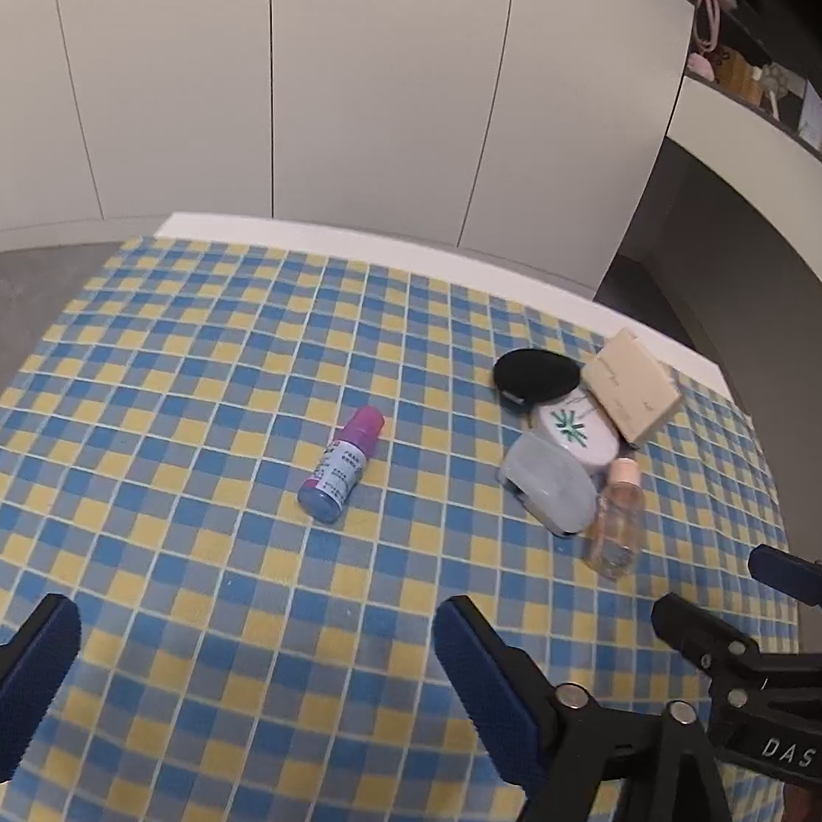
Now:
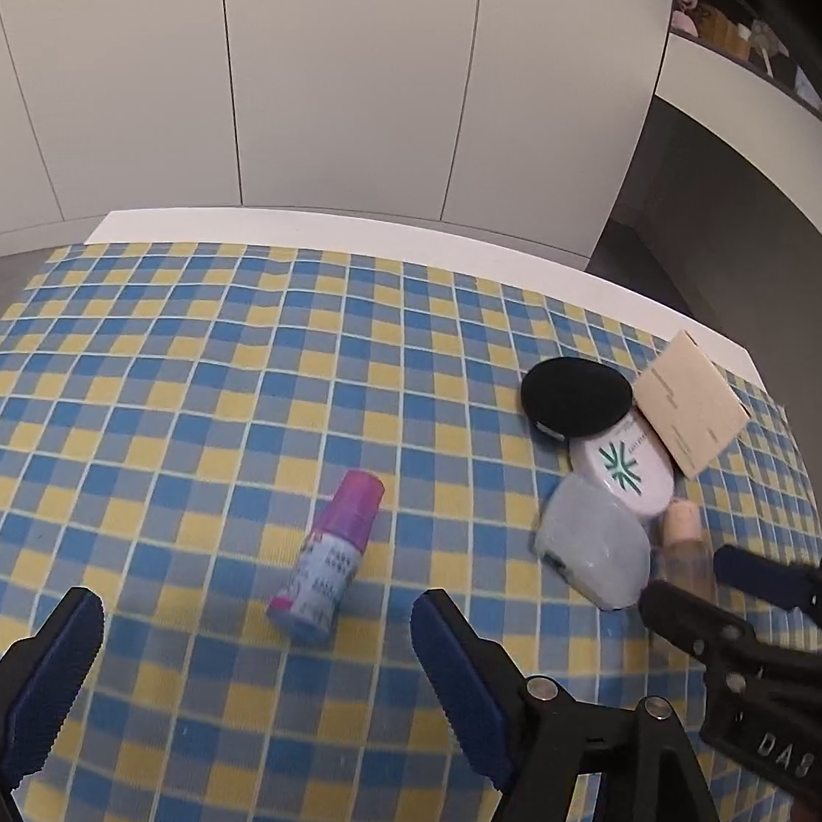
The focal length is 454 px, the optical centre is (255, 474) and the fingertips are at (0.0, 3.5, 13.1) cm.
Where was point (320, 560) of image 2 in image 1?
[337, 458]
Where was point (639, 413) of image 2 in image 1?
[589, 392]
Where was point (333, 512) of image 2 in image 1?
[347, 430]
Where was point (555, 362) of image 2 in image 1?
[523, 352]
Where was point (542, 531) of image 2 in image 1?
[504, 466]
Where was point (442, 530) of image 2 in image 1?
[426, 457]
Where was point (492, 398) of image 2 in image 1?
[471, 374]
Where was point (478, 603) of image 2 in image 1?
[452, 509]
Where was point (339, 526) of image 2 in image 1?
[351, 438]
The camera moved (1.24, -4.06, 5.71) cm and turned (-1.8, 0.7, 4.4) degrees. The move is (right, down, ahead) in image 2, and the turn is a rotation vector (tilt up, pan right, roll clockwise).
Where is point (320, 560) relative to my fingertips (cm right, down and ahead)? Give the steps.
Match in image 1: (337, 458)
Lens distortion: small
Without the rotation = (337, 458) rotated by (1.8, -0.7, -4.4) degrees = (329, 438)
Parallax in y = 438 - 560 = -122 px
Pixels from centre = 438 - 474 = -36 px
Depth = (focal length · move down - pixels from centre · move ahead) / parallax = (454 · (-4.06) - (-36) · 5.71) / (-122) = (-1843.24 - (-205.56)) / (-122) = -1637.68 / (-122) = 13.4 cm
Right of the camera = (x - centre x) · depth / focal length = (320 - 255) · 13.4 / 454 = 1.9 cm
Down from the camera = (y - centre y) · depth / focal length = (560 - 474) · 13.4 / 454 = 2.5 cm
Offset = (right, down, depth) - fingertips = (1.9, 2.5, 13.4) - (0.0, 3.5, 13.1) = (1.9, -1.0, 0.3) cm
If I closed now, would that point be between the fingertips? maybe
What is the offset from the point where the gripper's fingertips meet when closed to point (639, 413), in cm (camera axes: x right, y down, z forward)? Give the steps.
Match in image 1: (589, 392)
Lens distortion: too large to triangulate
Depth ≈ 15.0 cm
Right of the camera ≈ 17.5 cm
Down from the camera ≈ -2.8 cm
Offset = (right, down, depth) - fingertips = (17.5, -2.8, 15.0) - (0.0, 3.5, 13.1) = (17.5, -6.3, 1.9) cm
If I closed now, would that point be between the fingertips? no
